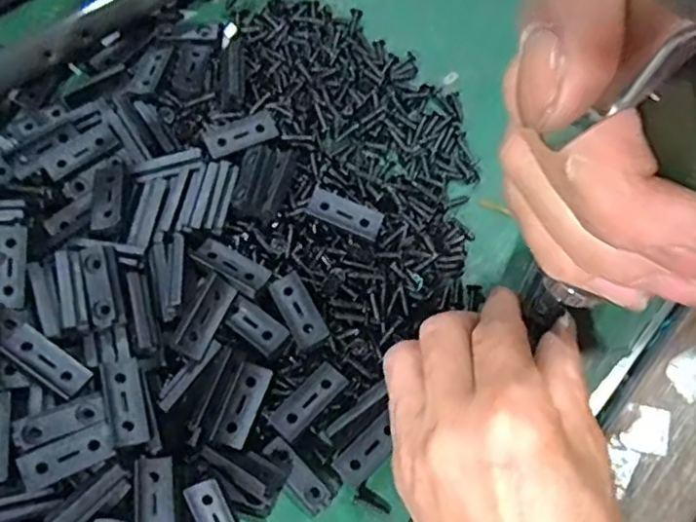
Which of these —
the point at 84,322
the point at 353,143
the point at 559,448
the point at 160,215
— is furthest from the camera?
the point at 353,143

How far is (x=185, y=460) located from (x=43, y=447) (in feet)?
0.18

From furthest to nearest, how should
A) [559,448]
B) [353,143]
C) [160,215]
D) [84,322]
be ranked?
1. [353,143]
2. [160,215]
3. [84,322]
4. [559,448]

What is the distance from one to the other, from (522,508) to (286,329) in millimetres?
118

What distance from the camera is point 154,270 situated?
0.28 meters

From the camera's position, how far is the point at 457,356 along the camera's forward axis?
228mm

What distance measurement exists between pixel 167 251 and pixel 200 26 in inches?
5.51

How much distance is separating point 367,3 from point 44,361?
254mm

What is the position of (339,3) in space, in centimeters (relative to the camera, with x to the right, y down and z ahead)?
(-0.5, -14.8, 36.6)

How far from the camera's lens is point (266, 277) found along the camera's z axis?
27.9 centimetres

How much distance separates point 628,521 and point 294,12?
0.987ft

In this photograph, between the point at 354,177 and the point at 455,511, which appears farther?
the point at 354,177

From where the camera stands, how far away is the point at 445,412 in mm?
212

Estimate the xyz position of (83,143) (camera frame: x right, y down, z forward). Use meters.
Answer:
(-0.125, -0.055, 0.300)

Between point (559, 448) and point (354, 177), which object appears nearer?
point (559, 448)

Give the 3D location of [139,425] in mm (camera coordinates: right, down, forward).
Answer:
(-82, 65, 250)

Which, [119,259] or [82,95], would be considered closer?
[119,259]

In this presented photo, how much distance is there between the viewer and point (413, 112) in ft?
1.09

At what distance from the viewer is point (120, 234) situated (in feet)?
0.92

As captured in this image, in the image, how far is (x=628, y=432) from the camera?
0.27 meters

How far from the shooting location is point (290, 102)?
33.1cm

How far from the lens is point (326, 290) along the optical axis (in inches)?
11.22
